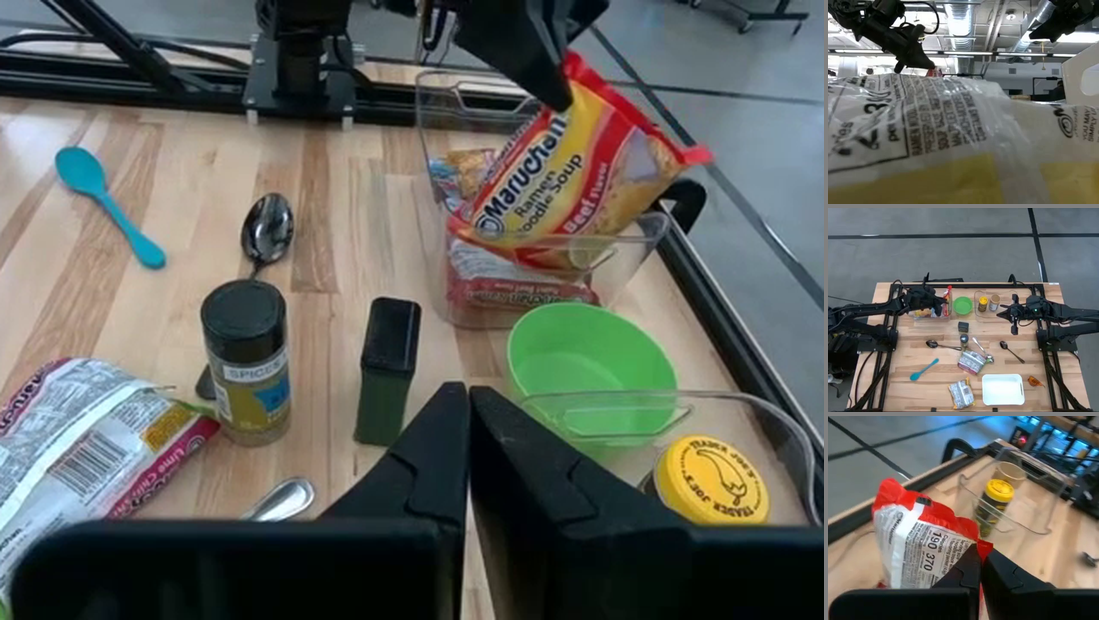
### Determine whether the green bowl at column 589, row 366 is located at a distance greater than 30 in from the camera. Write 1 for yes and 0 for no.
0

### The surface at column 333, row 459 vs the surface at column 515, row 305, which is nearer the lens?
the surface at column 333, row 459

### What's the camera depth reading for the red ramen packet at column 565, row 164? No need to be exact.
about 14 in

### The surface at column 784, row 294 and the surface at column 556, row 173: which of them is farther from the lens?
the surface at column 784, row 294

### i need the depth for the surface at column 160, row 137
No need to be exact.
about 23 in

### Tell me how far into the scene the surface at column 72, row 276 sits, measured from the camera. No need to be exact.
about 17 in

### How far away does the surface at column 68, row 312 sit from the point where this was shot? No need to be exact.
about 16 in

